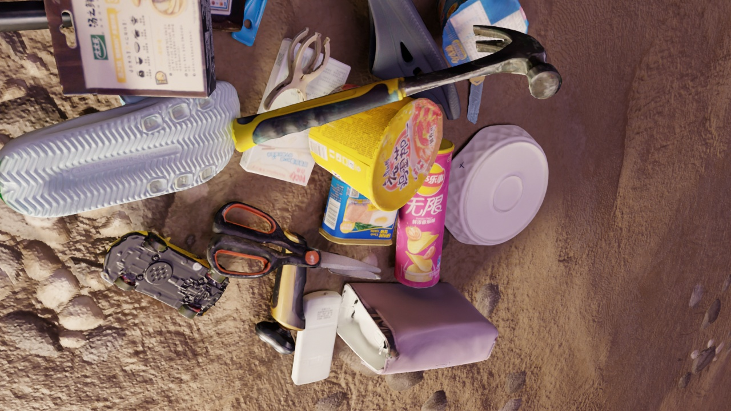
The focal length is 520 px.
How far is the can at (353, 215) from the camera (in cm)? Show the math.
Endpoints: (325, 207), (395, 225)
Physical size ≈ 9.7 cm
Size in pixels = sqrt((395 - 325)^2 + (225 - 207)^2) = 72 px
Depth = focal length * physical size / size in pixels = 520 * 9.7 / 72 = 70.1 cm
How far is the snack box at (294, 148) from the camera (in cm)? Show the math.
Endpoints: (321, 52), (275, 179)
Physical size ≈ 16.0 cm
Size in pixels = sqrt((321 - 275)^2 + (179 - 52)^2) = 135 px
Depth = focal length * physical size / size in pixels = 520 * 16.0 / 135 = 61.6 cm
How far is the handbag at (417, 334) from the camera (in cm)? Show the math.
Endpoints: (337, 332), (498, 333)
Physical size ≈ 23.9 cm
Size in pixels = sqrt((498 - 337)^2 + (333 - 332)^2) = 161 px
Depth = focal length * physical size / size in pixels = 520 * 23.9 / 161 = 77.2 cm
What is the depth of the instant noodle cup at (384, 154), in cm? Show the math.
Endpoints: (308, 138), (442, 138)
Physical size ≈ 15.9 cm
Size in pixels = 442 - 308 = 134 px
Depth = focal length * physical size / size in pixels = 520 * 15.9 / 134 = 61.7 cm
